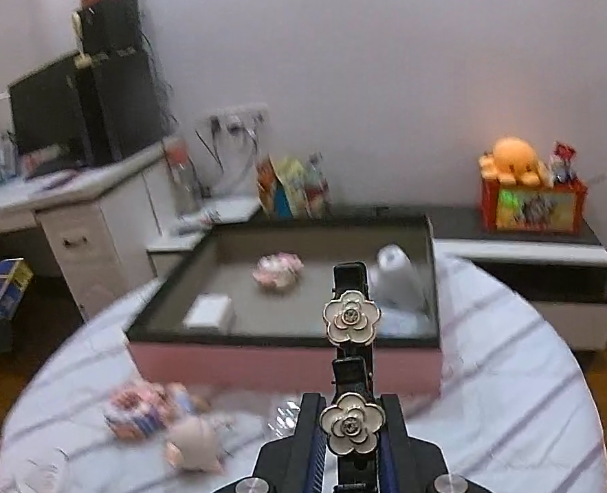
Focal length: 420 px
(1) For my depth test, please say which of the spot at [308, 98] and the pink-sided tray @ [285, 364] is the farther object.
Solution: spot at [308, 98]
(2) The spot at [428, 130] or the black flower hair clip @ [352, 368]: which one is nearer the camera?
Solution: black flower hair clip @ [352, 368]
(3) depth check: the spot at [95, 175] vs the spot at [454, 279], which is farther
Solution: spot at [95, 175]
